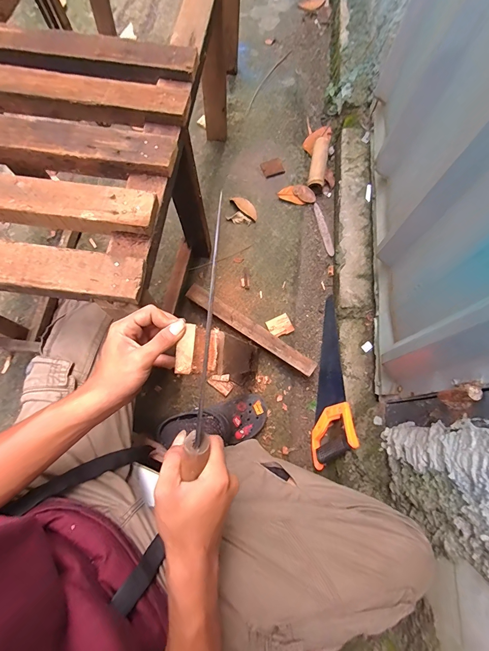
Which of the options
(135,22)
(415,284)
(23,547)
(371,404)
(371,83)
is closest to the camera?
(23,547)

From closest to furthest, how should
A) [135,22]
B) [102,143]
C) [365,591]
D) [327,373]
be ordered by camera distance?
[365,591] < [102,143] < [327,373] < [135,22]

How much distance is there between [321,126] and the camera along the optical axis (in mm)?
1117

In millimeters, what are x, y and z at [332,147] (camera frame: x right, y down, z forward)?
(291, -593, 1061)

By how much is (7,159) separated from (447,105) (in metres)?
0.760

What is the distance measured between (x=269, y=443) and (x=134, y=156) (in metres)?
0.652

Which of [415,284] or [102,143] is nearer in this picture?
[102,143]

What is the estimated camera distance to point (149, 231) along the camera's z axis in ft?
1.481

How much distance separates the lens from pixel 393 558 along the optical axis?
17.11 inches

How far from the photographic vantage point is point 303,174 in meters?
1.022

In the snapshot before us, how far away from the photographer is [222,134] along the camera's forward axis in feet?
3.392

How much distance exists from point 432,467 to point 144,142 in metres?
0.677

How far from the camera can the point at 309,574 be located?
426mm

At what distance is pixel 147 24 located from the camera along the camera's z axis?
122.3 cm

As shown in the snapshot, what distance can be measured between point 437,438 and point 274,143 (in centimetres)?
97.5

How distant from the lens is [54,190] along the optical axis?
0.451 m

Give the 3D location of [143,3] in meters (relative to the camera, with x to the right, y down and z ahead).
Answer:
(-0.405, -1.285, 1.276)

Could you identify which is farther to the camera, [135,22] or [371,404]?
[135,22]

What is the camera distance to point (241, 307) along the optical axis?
87.8 centimetres

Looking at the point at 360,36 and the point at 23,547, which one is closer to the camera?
the point at 23,547

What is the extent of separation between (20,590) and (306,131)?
1258mm

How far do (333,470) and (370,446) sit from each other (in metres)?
0.105

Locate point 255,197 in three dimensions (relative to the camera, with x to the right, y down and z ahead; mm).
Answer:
(34, -394, 984)
